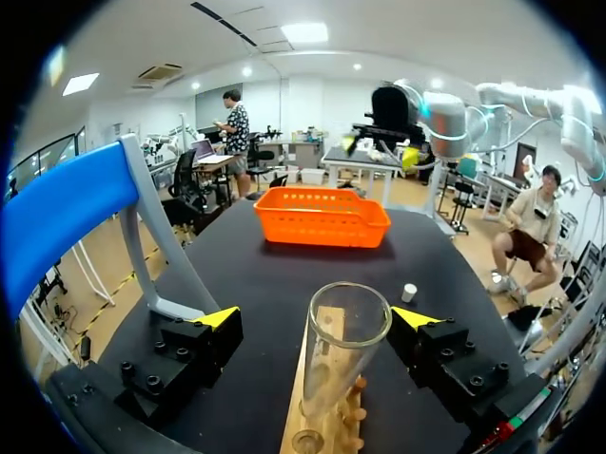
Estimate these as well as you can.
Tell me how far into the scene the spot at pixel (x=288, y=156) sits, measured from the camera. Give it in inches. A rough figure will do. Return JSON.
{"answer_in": 149}
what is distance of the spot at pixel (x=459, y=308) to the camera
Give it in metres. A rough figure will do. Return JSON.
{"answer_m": 0.26}
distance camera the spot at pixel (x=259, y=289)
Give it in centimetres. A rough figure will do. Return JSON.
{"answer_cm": 33}
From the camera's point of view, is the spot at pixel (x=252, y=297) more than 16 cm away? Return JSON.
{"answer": true}
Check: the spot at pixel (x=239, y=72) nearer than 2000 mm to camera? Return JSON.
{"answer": false}
